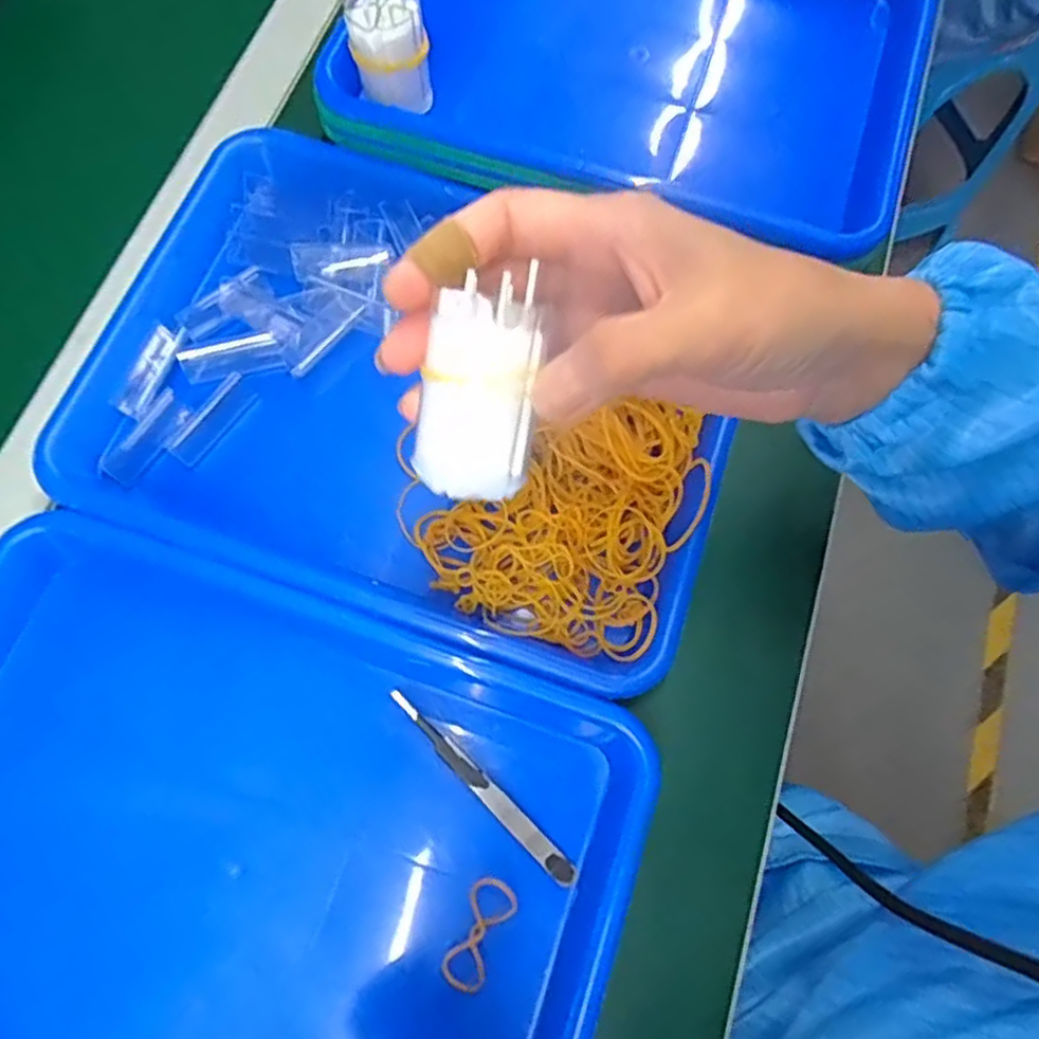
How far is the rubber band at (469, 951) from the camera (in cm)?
31.6
